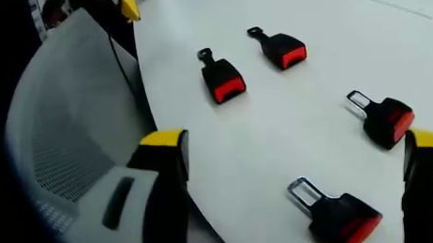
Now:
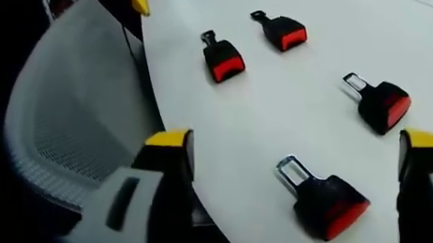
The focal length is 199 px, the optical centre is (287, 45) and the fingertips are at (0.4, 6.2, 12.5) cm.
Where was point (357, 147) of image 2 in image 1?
[365, 164]
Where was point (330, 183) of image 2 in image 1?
[343, 201]
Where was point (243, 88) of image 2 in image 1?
[245, 109]
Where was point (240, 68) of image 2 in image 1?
[241, 89]
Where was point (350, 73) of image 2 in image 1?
[354, 91]
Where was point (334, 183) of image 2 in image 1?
[346, 201]
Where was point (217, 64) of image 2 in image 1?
[218, 85]
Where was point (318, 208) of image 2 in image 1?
[333, 226]
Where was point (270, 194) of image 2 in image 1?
[283, 216]
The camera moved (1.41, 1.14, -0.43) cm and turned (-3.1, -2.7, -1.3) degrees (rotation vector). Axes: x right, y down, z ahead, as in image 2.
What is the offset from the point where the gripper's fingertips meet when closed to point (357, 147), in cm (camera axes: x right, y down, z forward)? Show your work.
In image 1: (365, 164)
Lens distortion: too large to triangulate
Depth by eye ≈ 17.6 cm
Right of the camera ≈ 7.3 cm
Down from the camera ≈ 10.5 cm
From the fingertips = (right, down, depth) - fingertips = (7.3, 10.5, 17.6) - (0.4, 6.2, 12.5) = (6.9, 4.3, 5.1) cm
Between the fingers? no
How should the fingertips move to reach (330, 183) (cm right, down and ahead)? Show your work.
In image 1: (343, 201)
Lens distortion: too large to triangulate
Depth by eye ≈ 13.2 cm
Right of the camera ≈ 3.6 cm
Down from the camera ≈ 11.3 cm
From the fingertips = (right, down, depth) - fingertips = (3.6, 11.3, 13.2) - (0.4, 6.2, 12.5) = (3.2, 5.1, 0.7) cm
Between the fingers? no
